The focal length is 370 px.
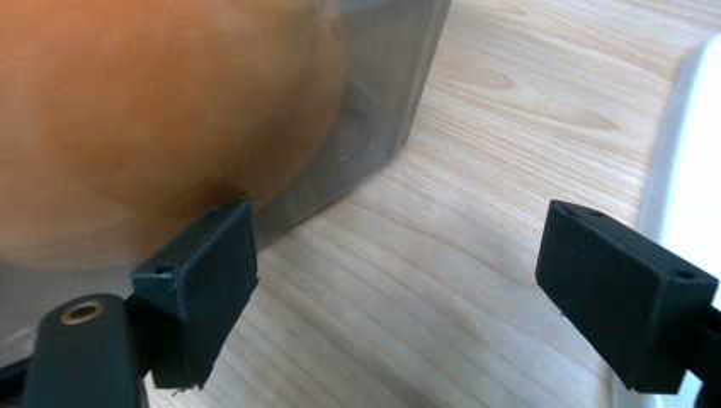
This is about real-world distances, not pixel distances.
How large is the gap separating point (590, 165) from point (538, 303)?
7.0 centimetres

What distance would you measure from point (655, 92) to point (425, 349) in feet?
0.563

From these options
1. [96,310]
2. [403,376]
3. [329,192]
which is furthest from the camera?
[329,192]

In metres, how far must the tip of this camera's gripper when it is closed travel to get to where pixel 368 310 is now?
0.032

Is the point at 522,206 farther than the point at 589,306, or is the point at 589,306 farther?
the point at 522,206

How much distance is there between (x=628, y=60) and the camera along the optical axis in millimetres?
193

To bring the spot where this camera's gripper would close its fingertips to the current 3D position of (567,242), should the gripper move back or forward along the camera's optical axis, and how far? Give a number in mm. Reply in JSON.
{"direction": "back", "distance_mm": 31}

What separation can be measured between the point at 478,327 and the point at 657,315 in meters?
0.065

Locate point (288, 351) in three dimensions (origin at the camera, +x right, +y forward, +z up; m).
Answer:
(-0.023, 0.116, -0.047)

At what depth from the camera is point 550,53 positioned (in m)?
0.195

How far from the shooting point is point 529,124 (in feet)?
0.552

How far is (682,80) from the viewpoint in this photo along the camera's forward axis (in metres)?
0.184

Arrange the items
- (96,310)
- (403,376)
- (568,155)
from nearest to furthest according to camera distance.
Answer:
(96,310), (403,376), (568,155)

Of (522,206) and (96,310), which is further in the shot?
(522,206)

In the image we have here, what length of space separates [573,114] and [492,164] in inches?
2.09

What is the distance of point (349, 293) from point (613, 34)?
0.206 metres

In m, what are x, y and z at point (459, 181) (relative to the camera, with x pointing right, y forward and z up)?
(0.041, 0.151, 0.009)

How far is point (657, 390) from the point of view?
0.064 m

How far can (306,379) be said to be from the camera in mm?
112

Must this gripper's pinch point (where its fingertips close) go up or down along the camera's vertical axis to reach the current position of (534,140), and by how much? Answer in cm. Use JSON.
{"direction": "up", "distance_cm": 3.5}

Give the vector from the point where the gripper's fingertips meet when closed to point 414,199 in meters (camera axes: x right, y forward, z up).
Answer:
(0.012, 0.034, 0.008)

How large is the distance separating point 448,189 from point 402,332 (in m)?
0.060

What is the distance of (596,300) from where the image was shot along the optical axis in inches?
2.90

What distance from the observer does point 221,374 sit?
4.43 inches

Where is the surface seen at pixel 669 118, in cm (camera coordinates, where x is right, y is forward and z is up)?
(14.4, 17.1, 4.0)

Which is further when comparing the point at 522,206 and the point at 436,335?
the point at 522,206

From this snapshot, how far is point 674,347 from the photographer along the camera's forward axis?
0.062m
